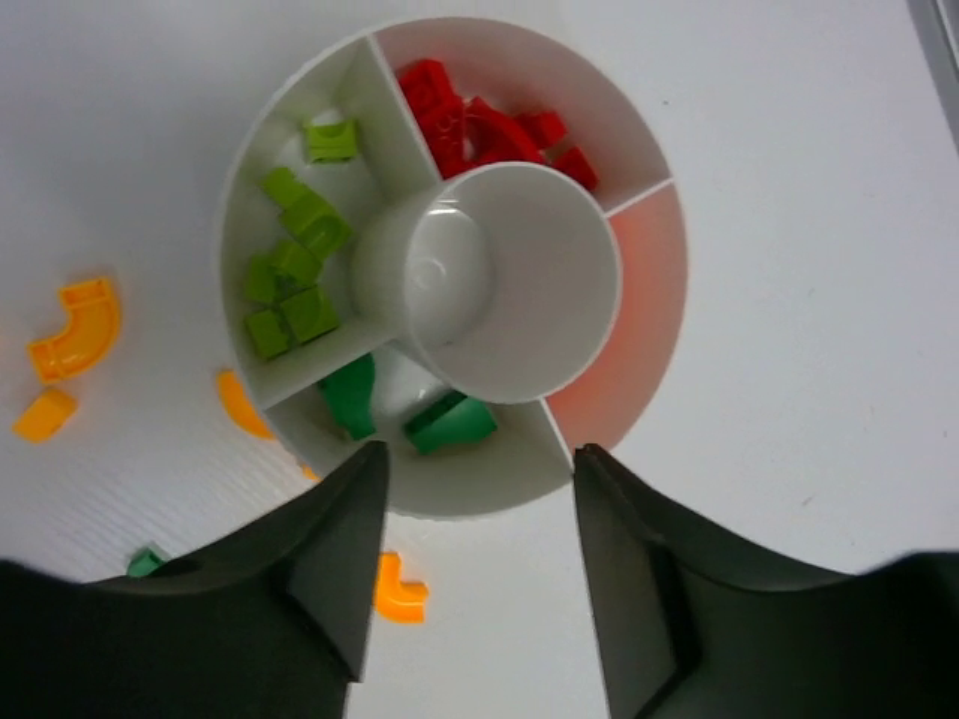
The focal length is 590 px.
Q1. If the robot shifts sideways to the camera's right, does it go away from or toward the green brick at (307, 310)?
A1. away from

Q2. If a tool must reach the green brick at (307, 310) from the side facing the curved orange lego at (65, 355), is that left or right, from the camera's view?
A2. left

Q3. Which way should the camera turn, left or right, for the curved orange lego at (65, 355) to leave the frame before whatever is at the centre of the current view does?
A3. right

